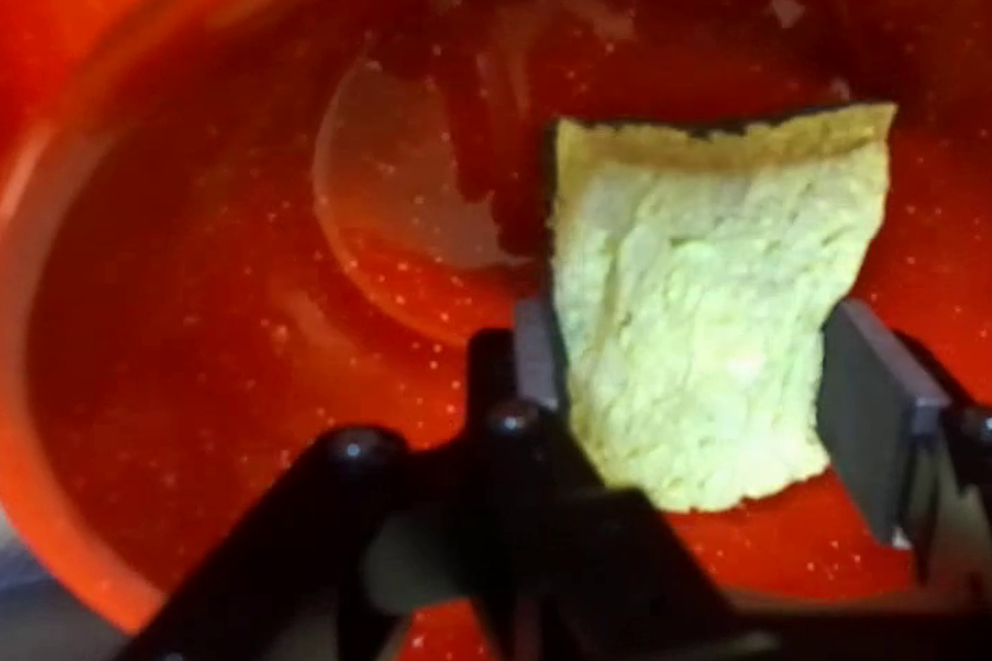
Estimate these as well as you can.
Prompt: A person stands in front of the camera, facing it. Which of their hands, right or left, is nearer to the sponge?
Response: left

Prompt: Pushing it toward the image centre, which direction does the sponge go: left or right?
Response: left

